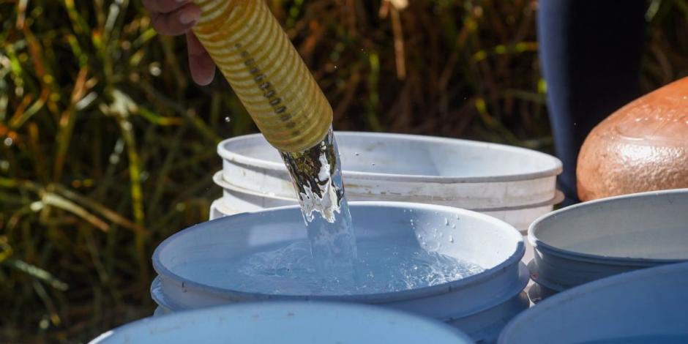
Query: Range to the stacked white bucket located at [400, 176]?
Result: The range from the camera to the stacked white bucket located at [400, 176] is 1.223 m.
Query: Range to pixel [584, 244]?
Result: The range from the camera to pixel [584, 244] is 1.119 m.
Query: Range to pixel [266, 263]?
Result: The range from the camera to pixel [266, 263] is 1.155 m.
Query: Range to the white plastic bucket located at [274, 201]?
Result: The range from the camera to the white plastic bucket located at [274, 201] is 1.294 m.
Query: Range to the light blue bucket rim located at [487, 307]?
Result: The range from the camera to the light blue bucket rim located at [487, 307] is 0.962 m.
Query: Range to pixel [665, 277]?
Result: The range from the camera to pixel [665, 277] is 0.928 m.
